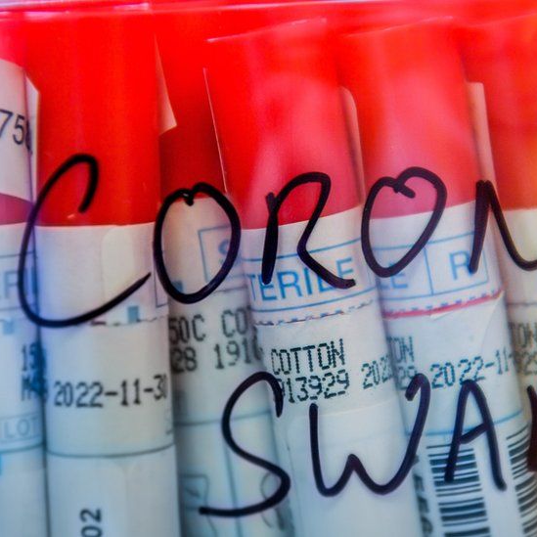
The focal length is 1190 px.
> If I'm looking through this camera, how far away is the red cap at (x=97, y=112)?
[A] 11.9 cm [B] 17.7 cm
[A]
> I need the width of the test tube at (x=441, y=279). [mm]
12 mm.
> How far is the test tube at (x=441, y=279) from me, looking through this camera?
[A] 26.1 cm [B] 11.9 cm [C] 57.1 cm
[B]
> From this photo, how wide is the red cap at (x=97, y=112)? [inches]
0.5 in.
